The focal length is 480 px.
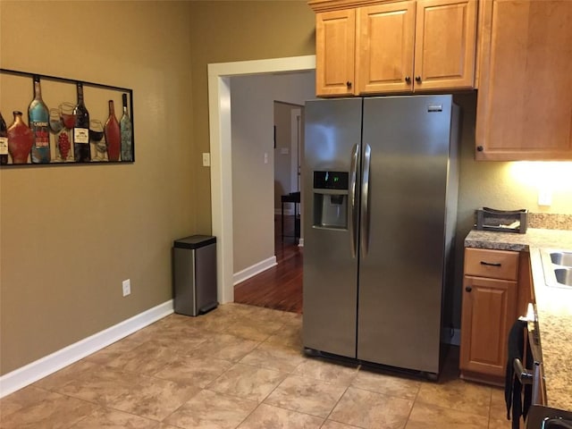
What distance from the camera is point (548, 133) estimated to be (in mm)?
2643

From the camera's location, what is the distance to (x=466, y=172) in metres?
3.20

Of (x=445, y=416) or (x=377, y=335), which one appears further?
(x=377, y=335)

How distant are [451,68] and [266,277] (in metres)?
3.06

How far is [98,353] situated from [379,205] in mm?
2105

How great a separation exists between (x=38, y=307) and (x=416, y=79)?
263 centimetres

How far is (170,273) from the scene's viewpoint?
396cm

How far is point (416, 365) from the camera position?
2.85m

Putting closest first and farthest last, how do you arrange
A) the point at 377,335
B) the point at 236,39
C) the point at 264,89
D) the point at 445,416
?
the point at 445,416 < the point at 377,335 < the point at 236,39 < the point at 264,89

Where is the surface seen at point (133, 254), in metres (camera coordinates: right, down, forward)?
(-1.14, 0.30, 3.55)

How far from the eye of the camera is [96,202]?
3189mm

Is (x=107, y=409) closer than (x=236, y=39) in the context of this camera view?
Yes

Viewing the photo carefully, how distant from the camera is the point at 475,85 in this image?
107 inches

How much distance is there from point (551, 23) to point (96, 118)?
2773 mm

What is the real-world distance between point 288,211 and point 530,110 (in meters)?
7.09

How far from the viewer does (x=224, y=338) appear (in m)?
3.47

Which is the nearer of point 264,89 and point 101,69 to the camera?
point 101,69

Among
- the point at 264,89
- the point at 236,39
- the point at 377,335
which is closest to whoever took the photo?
the point at 377,335

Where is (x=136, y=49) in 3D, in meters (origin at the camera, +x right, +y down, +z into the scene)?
(-1.09, -1.20, 3.46)

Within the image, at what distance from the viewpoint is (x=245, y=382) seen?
2.82 metres

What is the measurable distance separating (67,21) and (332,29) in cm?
163

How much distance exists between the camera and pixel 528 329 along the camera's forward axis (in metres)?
1.38

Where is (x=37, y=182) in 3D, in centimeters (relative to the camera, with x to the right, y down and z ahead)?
(-144, -18, 276)
